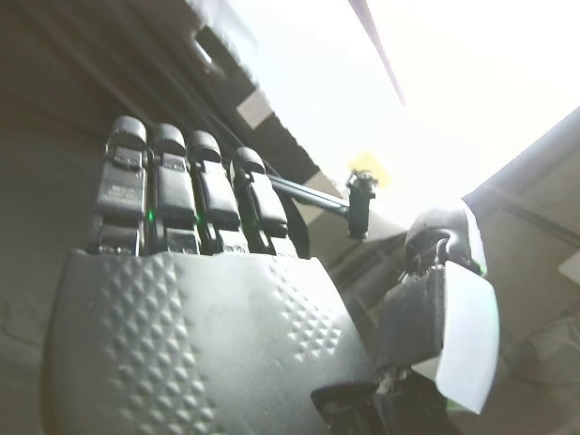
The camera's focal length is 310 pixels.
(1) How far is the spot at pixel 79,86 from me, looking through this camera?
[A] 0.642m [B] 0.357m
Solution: A
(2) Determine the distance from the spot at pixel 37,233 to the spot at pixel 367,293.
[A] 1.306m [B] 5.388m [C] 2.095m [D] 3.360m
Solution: C
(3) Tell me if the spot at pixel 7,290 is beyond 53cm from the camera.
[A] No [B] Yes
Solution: A
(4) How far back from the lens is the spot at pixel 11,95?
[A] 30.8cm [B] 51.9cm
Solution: B
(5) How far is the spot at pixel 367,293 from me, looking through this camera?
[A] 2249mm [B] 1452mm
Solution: A
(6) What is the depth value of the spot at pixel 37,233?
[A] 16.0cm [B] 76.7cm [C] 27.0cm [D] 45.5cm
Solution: D
